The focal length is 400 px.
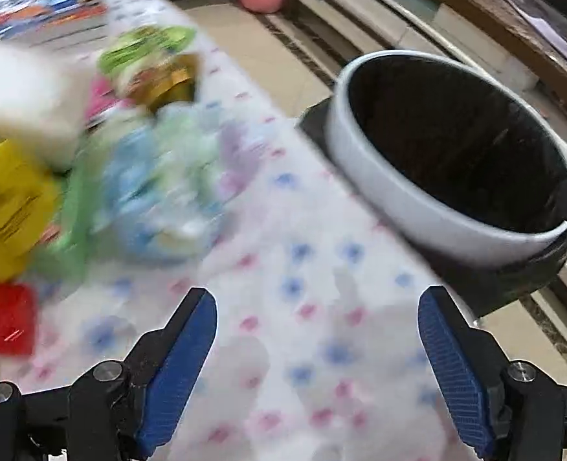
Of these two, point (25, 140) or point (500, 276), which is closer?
point (25, 140)

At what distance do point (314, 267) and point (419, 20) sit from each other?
37.04 inches

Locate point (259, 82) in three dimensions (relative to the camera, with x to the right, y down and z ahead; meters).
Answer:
(-0.074, -0.422, 1.090)

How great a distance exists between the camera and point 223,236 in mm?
203

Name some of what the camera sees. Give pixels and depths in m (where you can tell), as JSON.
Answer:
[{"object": "round white-rimmed black trash bin", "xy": [417, 188]}, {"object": "picture book", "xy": [16, 3], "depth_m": 0.248}, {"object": "white tissue block", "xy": [6, 97], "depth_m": 0.133}]

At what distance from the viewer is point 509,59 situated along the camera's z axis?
29.92 inches

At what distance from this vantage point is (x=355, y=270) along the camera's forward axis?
8.08 inches

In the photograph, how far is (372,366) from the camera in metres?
0.18

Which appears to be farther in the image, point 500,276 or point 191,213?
point 500,276

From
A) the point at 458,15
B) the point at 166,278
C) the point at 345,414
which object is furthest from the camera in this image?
the point at 458,15

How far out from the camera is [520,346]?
28.88 inches

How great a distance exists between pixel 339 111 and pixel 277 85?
36.34 inches

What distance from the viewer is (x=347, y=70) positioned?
0.27 m

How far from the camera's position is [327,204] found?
22.3 cm

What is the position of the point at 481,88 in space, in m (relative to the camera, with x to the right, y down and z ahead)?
(0.179, -0.126, 0.313)

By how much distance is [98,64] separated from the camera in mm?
258

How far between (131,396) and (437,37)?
3.354 ft

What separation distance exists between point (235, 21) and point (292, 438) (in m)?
1.40
